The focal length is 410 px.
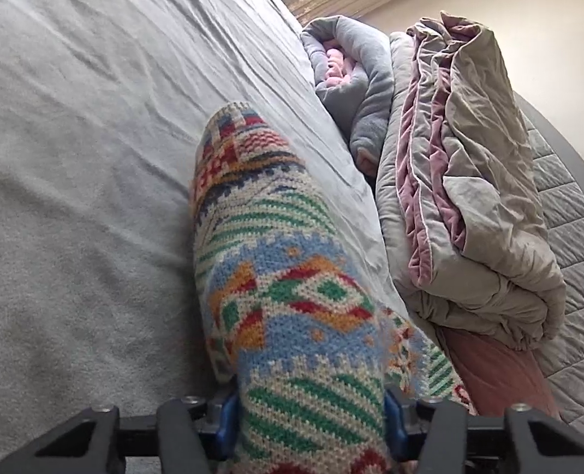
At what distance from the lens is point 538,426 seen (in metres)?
0.076

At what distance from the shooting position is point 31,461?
0.192 ft

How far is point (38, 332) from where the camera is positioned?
113 mm

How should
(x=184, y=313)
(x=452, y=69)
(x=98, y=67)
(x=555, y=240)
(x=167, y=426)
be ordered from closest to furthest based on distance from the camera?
(x=167, y=426)
(x=184, y=313)
(x=98, y=67)
(x=452, y=69)
(x=555, y=240)

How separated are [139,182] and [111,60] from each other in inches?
3.78

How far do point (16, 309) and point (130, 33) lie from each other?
0.769 feet

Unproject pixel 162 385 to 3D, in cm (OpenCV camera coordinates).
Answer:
(-5.4, 5.9, 15.2)

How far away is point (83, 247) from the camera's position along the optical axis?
149 millimetres

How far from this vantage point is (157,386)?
0.149m

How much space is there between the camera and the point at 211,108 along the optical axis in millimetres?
331

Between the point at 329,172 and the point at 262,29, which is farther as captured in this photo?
the point at 262,29

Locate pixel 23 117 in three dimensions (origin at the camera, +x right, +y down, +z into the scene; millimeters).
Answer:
(-118, -56, 145)

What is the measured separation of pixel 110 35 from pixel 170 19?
0.434 feet

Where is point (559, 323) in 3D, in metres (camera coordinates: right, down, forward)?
(0.582, 0.173, 0.730)

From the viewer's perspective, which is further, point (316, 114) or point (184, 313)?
point (316, 114)

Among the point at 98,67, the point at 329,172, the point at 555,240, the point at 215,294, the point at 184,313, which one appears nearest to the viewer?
the point at 215,294

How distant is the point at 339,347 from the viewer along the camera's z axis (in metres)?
0.114

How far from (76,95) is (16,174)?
7.3 centimetres

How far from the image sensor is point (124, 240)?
6.78 inches

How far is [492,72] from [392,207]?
1.617 feet

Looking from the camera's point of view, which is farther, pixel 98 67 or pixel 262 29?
pixel 262 29

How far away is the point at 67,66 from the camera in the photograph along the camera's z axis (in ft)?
0.607

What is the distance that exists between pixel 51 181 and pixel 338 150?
2.047ft
